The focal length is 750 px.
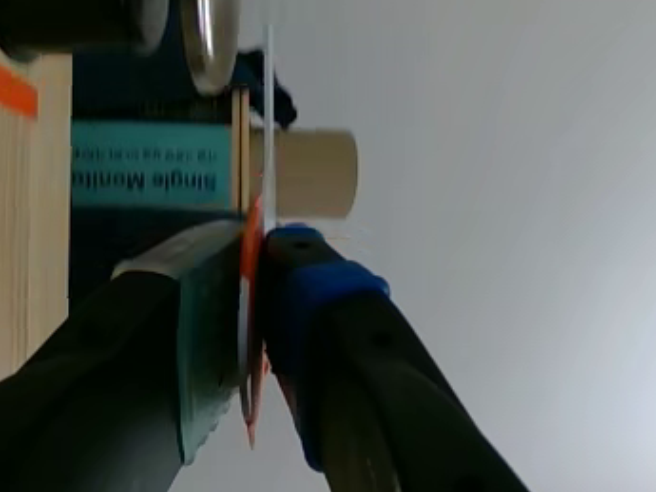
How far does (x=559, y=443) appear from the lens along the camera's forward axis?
1.696m

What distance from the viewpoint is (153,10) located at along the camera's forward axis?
0.135m

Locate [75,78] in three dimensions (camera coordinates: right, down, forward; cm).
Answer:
(-19.4, -12.8, 56.6)

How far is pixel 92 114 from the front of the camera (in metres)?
0.582

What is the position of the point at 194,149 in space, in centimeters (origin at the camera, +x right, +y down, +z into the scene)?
(-10.6, -7.7, 59.2)

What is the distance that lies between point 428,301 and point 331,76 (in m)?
0.514

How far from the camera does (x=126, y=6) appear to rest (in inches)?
4.93

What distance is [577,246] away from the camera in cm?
125.6

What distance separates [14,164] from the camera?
1.422ft

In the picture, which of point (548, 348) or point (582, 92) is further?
point (548, 348)

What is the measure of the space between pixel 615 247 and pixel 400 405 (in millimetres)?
1272

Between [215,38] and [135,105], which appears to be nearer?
[215,38]

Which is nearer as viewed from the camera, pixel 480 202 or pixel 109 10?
pixel 109 10

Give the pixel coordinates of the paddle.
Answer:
[251, 295]

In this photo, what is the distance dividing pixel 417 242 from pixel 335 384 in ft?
3.879

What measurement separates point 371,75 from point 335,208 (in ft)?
1.377

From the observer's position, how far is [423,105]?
1.064 metres

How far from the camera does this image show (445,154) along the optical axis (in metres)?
1.129
